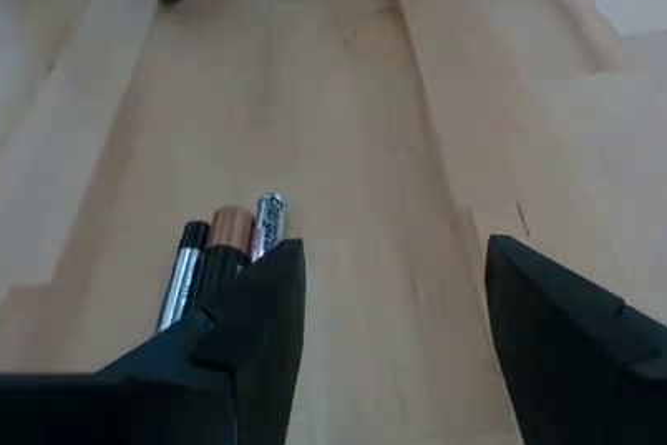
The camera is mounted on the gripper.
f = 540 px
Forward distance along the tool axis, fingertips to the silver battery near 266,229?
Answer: 6.0 cm
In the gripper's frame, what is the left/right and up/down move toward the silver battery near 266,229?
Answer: 3.3 cm left, 2.4 cm down
